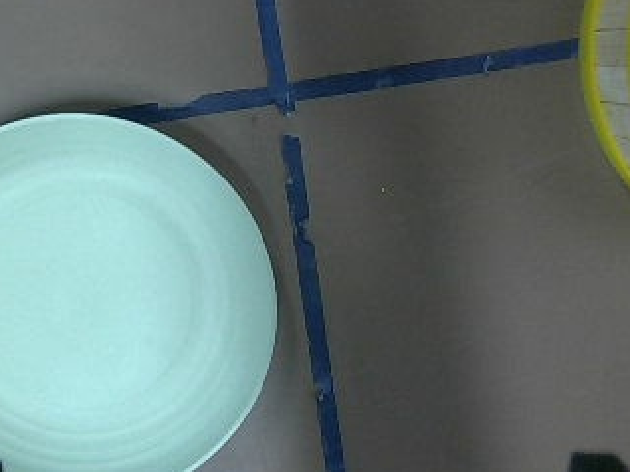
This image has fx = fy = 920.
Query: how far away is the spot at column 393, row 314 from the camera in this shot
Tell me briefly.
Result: Depth: 50.6 centimetres.
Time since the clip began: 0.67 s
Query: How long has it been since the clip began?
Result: 0.67 s
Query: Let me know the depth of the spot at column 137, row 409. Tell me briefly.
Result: Roughly 49.4 centimetres from the viewpoint.
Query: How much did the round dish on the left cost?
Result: The photo doesn't show its price, so I can't tell.
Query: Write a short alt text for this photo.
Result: Pale plate on a blue-taped grey surface
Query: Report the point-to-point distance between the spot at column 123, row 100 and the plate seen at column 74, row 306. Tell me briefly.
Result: Approximately 11.2 centimetres.
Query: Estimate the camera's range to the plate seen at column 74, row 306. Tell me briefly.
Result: 48.1 centimetres.
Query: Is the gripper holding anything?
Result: It doesn't appear to be holding anything in this view.
